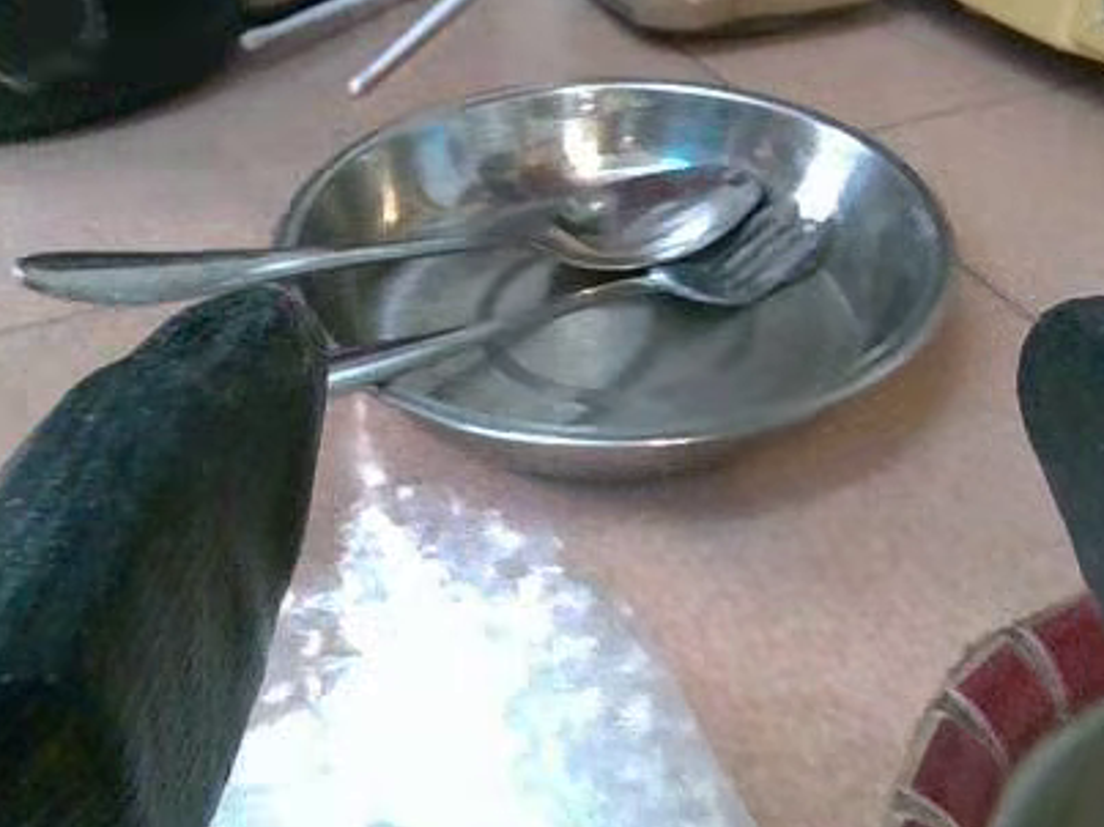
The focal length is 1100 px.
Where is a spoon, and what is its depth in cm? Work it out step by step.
Location: (636, 220)
Endpoints: (65, 298), (757, 205)
Apparent size = √((757 - 65)² + (298 - 205)²) = 698 px
Real size ≈ 17.8 cm
Depth = focal length · real size / apparent size = 1100 · 17.8 / 698 = 28.1 cm
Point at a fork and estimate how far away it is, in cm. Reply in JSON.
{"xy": [771, 247], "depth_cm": 30.1}
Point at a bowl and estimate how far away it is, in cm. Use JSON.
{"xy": [650, 384], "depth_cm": 26.9}
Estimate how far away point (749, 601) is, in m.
0.22
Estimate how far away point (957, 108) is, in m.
0.39
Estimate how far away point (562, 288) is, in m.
0.29
